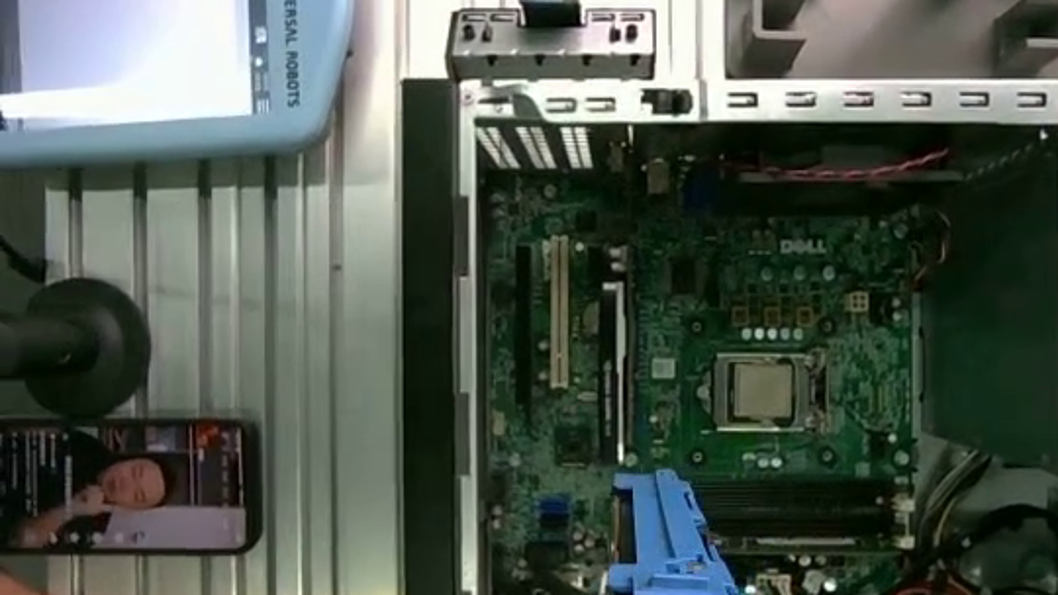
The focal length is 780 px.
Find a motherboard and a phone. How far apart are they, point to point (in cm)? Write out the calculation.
Motherboard: pixel (731, 351), depth ≈ 44.4 cm
Phone: pixel (112, 484), depth ≈ 44.8 cm
Offset across the image ≈ 36.9 cm
Depth offset = 44.8 − 44.4 = 0.4 cm
Straight-line distance = √(offset across the image² + depth offset²) = √(36.9² + 0.4²) = 36.9 cm
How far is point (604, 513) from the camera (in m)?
0.444
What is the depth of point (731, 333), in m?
0.444
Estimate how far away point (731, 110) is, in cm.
29.0
